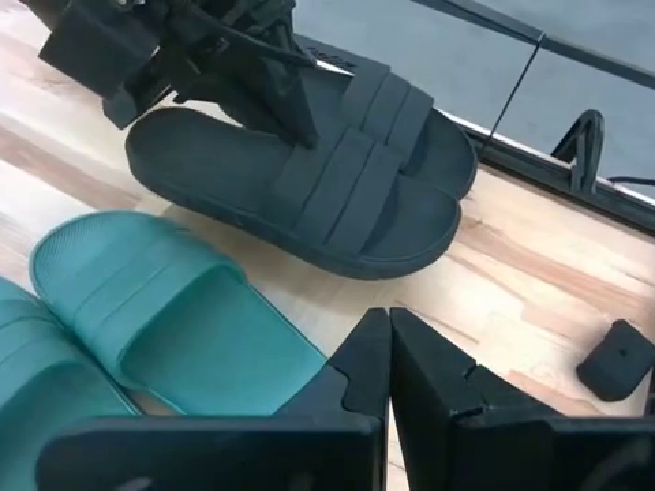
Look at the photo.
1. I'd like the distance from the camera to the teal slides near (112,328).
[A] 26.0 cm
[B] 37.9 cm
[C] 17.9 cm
[A]
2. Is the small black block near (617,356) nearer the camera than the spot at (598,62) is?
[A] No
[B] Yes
[B]
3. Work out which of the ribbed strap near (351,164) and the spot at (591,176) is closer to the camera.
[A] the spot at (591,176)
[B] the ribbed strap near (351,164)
[B]
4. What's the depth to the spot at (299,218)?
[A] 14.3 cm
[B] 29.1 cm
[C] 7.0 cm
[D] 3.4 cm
[B]
